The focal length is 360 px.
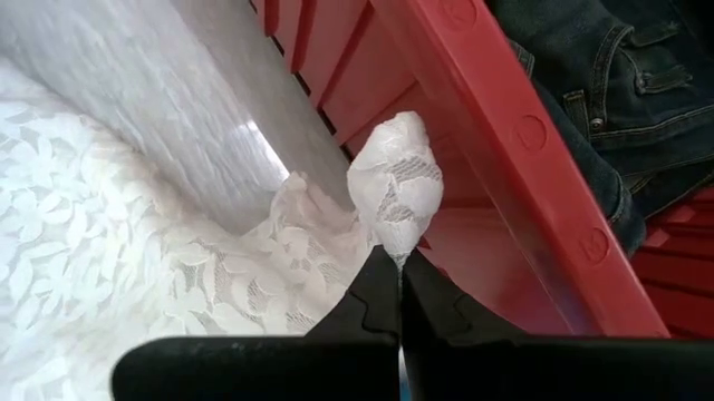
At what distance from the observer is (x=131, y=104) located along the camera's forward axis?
27.1 centimetres

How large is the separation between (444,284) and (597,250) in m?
0.05

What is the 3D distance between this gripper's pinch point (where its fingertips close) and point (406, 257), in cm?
1.4

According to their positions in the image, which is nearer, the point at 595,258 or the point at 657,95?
the point at 595,258

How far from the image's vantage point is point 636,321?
0.10 metres

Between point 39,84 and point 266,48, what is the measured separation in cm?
15.9

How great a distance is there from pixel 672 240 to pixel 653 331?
0.771 feet

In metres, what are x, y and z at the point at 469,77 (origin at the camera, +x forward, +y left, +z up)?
(0.088, -0.026, 0.030)

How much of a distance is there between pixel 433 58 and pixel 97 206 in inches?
9.97

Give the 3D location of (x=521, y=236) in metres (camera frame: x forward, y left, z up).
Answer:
(0.104, -0.046, -0.010)

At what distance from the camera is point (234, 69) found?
0.955ft

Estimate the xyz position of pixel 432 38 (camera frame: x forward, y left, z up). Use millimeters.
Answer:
(87, -17, 39)

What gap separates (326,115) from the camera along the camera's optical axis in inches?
11.25

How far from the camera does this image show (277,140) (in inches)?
11.70

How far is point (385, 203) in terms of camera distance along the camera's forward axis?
109 mm

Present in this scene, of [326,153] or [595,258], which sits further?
[326,153]

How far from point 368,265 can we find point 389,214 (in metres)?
0.02

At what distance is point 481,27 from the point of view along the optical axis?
0.291 feet

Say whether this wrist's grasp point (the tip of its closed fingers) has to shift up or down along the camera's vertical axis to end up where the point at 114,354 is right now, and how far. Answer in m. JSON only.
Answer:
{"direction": "down", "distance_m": 0.081}

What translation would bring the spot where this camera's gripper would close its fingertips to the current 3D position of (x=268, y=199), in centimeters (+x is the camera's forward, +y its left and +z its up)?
(18.4, 8.5, 2.0)

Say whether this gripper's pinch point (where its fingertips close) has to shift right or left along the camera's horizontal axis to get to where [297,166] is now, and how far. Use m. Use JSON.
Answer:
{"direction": "left", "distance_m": 0.063}

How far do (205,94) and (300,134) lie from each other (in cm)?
8.0

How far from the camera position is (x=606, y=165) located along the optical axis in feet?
0.63

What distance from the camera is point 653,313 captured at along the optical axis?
0.328 feet

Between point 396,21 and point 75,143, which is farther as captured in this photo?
point 75,143
